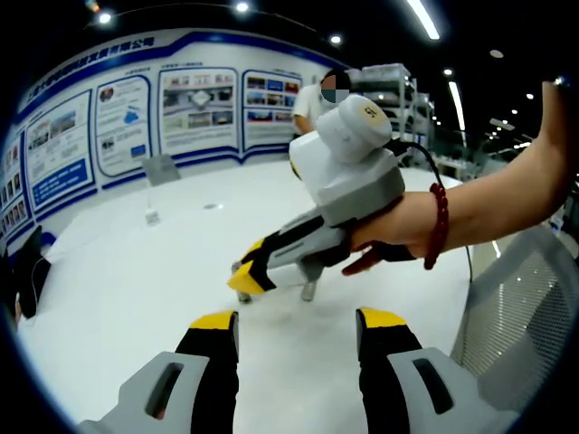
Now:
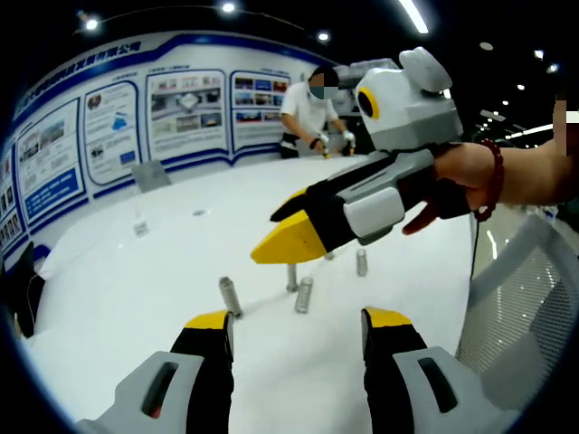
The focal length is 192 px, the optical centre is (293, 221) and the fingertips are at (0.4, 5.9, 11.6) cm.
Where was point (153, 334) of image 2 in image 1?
[157, 327]
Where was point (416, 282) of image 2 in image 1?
[415, 282]
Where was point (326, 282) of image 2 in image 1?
[328, 278]
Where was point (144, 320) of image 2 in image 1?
[149, 309]
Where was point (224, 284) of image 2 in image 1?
[235, 269]
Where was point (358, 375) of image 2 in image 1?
[354, 374]
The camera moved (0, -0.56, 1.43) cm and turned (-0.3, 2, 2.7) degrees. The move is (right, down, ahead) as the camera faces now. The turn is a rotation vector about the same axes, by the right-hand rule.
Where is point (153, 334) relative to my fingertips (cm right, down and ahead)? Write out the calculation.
Same point in image 1: (157, 327)
Lens distortion: too large to triangulate
Depth by eye ≈ 15.5 cm
Right of the camera ≈ -17.1 cm
Down from the camera ≈ 13.8 cm
From the fingertips = (right, down, depth) - fingertips = (-17.1, 13.8, 15.5) - (0.4, 5.9, 11.6) = (-17.5, 7.9, 3.9) cm
Would the fingertips close on that exact spot? no
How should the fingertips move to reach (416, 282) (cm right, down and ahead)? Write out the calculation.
Same point in image 1: (415, 282)
Lens distortion: too large to triangulate
Depth by eye ≈ 22.9 cm
Right of the camera ≈ 18.0 cm
Down from the camera ≈ 9.0 cm
From the fingertips = (right, down, depth) - fingertips = (18.0, 9.0, 22.9) - (0.4, 5.9, 11.6) = (17.6, 3.1, 11.3) cm
Would the fingertips close on that exact spot? no
